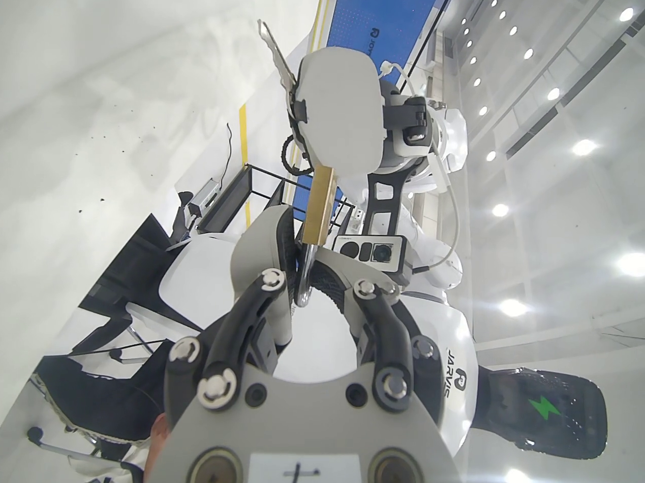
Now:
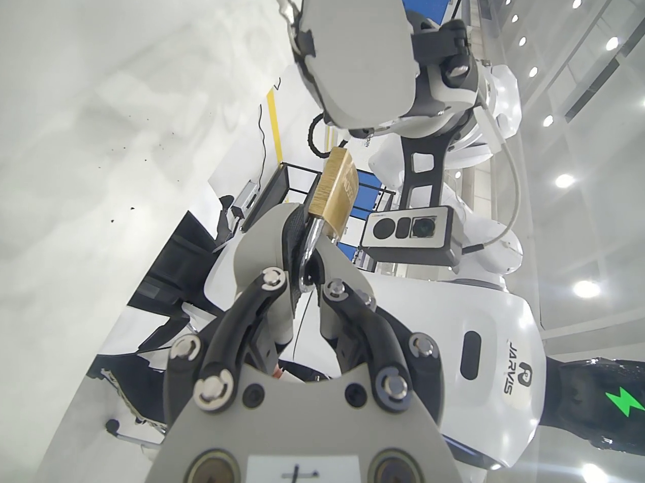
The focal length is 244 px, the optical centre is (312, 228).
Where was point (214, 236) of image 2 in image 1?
[169, 234]
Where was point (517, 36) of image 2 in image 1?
[473, 77]
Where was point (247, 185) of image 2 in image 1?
[208, 183]
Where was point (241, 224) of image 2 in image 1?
[198, 223]
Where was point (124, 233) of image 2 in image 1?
[90, 225]
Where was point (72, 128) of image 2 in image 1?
[56, 112]
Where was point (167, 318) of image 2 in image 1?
[107, 318]
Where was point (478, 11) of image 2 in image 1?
[442, 49]
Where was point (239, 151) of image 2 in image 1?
[203, 147]
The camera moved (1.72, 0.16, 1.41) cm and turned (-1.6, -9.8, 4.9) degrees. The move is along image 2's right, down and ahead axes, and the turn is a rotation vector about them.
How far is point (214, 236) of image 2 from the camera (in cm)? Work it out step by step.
In image 1: (169, 234)
Lens distortion: small
With the camera's turn undone = (169, 234) rotated by (1.6, 9.8, -4.9) degrees = (221, 237)
Shift in x = 221 - 214 = 7 px, too small to triangulate
Depth by eye ≈ 98.8 cm
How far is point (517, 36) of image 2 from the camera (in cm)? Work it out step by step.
In image 1: (473, 77)
Lens distortion: too large to triangulate
Depth by eye ≈ 563.3 cm
